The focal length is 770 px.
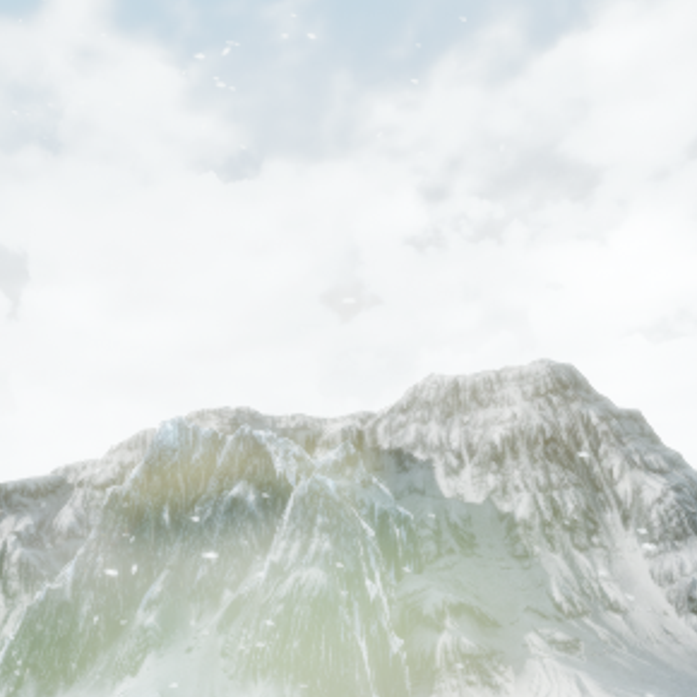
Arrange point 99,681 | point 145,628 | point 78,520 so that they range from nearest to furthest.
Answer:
1. point 99,681
2. point 145,628
3. point 78,520

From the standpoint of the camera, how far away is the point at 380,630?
966cm

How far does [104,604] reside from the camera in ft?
33.6

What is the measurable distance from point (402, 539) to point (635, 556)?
3.33m

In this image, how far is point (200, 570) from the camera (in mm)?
10861

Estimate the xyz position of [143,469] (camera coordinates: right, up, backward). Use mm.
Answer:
(-3533, -2127, -12719)

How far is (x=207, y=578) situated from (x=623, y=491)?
6.62 metres

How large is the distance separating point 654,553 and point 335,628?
5.17 m

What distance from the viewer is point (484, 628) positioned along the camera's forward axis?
10.1 m

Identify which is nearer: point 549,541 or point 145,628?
point 145,628

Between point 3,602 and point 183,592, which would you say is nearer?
point 183,592

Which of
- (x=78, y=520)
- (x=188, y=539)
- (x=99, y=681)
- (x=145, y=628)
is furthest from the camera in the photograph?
(x=78, y=520)

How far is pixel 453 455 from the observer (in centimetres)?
1407

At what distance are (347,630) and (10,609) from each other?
6925 millimetres

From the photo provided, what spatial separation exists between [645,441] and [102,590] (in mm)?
9352

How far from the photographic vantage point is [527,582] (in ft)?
37.1

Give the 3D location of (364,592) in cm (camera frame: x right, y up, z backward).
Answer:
(21, -332, -1006)

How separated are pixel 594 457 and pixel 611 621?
321 centimetres

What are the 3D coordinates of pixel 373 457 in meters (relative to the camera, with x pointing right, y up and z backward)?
(0.45, -2.28, -15.34)

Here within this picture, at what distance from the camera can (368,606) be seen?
9.94 metres

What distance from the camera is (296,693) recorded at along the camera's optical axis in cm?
839

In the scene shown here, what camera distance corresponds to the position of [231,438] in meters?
13.6

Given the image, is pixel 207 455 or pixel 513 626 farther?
pixel 207 455
